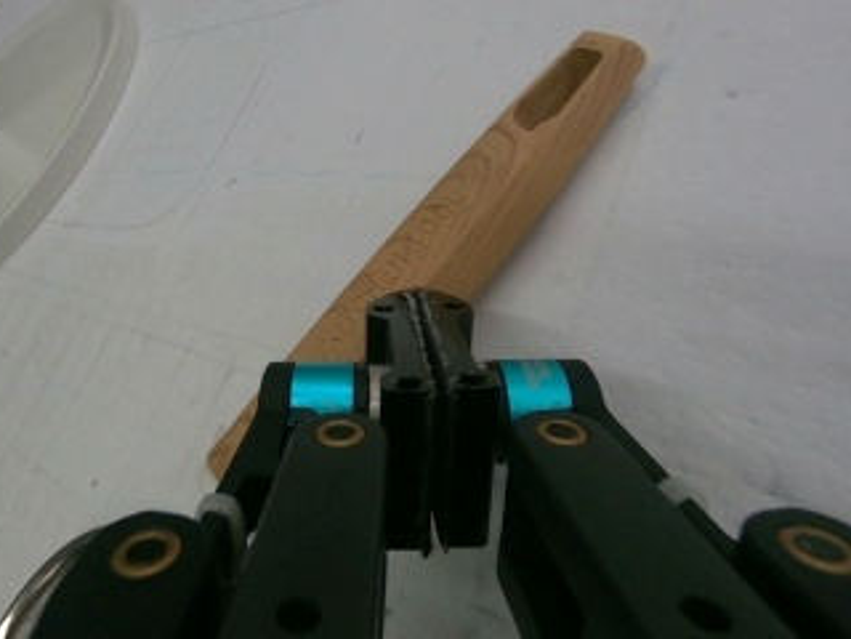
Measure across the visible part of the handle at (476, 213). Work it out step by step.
Actual span ≈ 1.9 cm
Endpoints: (439, 182), (514, 246)
Span in the image = √((514 − 439)² + (246 − 182)²) = 99 px
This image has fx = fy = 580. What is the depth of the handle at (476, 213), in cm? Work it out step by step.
Depth = focal length × actual span ÷ span in the image = 580 × 1.9 ÷ 99 = 11.1 cm
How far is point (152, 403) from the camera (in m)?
0.158
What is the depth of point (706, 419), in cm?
8.9
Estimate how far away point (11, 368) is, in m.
0.205
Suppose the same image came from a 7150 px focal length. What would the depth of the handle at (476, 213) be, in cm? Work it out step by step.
Depth = focal length × actual span ÷ span in the image = 7150 × 1.9 ÷ 99 = 137.2 cm
